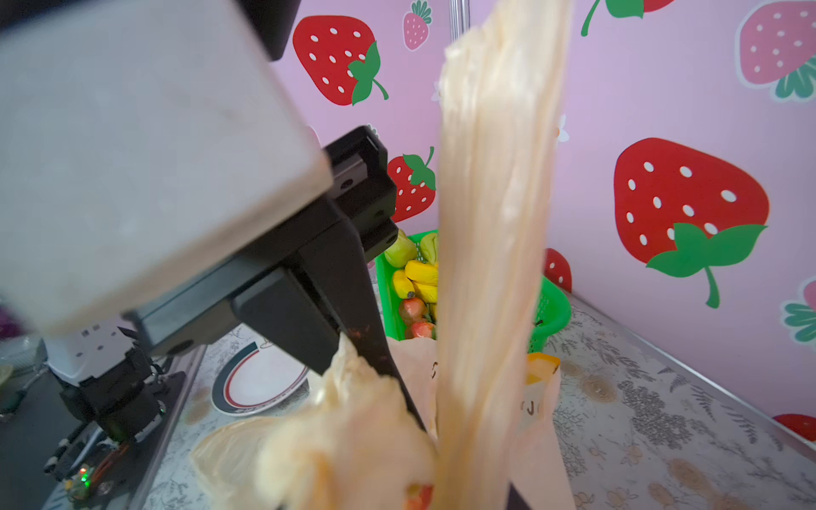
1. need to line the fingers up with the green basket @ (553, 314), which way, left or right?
Right
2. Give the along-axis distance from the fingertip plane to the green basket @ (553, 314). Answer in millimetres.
263 mm
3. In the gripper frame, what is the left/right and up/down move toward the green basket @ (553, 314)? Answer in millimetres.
Right: 221 mm; down: 177 mm
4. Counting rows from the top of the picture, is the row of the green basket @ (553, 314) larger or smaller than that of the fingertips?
Smaller
